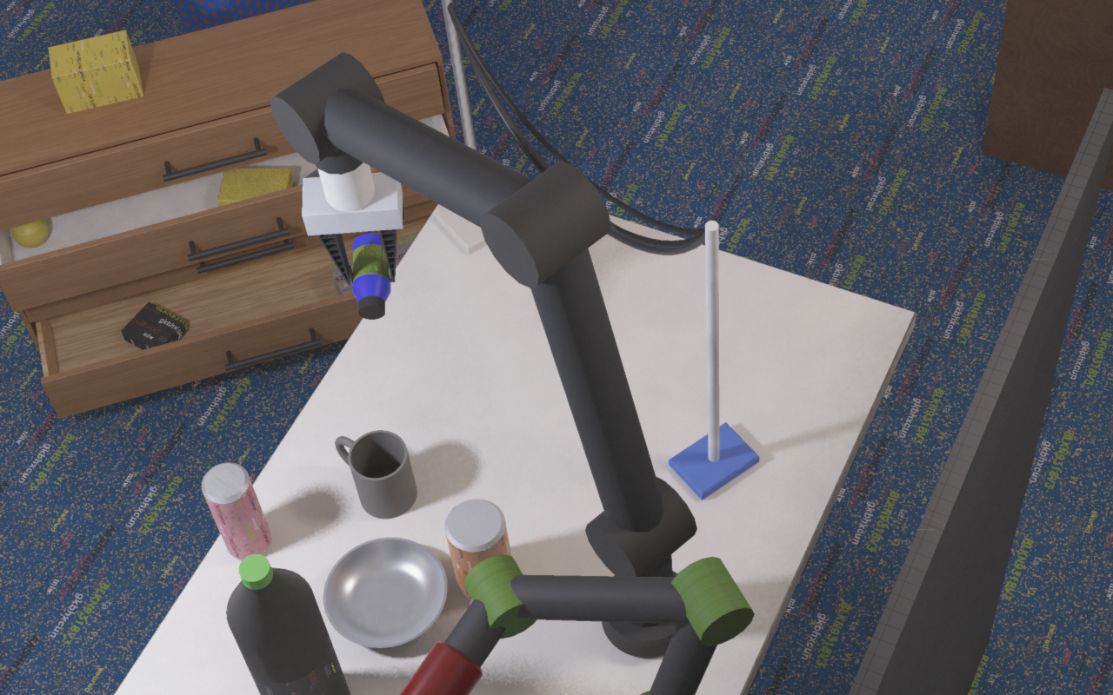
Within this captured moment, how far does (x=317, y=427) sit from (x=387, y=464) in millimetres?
114

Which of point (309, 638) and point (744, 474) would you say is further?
point (744, 474)

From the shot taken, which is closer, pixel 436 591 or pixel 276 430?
pixel 436 591

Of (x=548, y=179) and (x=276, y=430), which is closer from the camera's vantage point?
(x=548, y=179)

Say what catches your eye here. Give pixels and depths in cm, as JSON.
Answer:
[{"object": "bottle", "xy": [370, 275], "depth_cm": 207.2}, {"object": "can", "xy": [475, 536], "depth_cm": 198.6}]

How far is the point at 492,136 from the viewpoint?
11.502 ft

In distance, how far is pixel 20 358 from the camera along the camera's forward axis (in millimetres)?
3274

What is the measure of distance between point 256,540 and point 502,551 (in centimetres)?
29.7

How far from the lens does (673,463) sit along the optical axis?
84.64 inches

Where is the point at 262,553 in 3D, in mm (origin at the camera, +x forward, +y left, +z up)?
(2127, 338, -237)

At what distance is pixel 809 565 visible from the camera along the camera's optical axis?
291.5cm

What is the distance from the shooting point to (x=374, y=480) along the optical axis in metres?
2.083

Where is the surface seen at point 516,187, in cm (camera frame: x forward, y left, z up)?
(162.2, 3.5, 14.0)

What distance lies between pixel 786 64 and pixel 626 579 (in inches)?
79.20

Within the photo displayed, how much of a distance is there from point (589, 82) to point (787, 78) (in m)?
0.379

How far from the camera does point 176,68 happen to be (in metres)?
2.865

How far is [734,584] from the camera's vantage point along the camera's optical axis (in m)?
1.696

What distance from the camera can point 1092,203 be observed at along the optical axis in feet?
6.390
